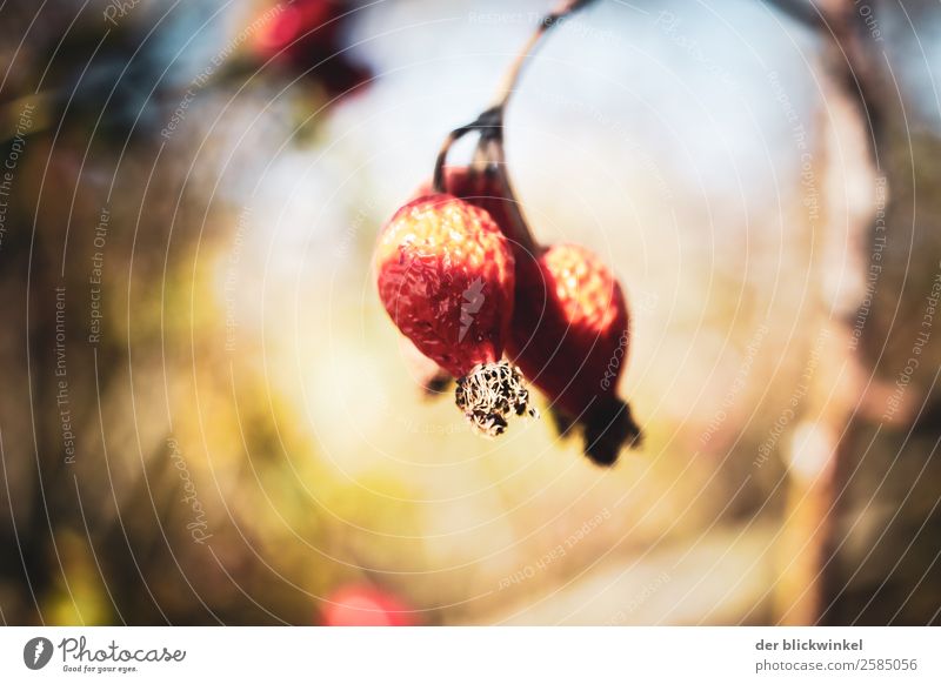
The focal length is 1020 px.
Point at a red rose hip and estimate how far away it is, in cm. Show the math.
Pixel: (455, 300)
Edges: (418, 199), (502, 429)
Size in pixels = √((502 - 418)² + (429 - 199)²) = 245 px
Real size ≈ 2.0 cm
Distance = focal length · real size / size in pixels = 1020 · 2.0 / 245 = 8.3 cm
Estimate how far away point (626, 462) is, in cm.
9.7
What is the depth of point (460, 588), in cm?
9.8
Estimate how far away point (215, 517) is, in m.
0.10
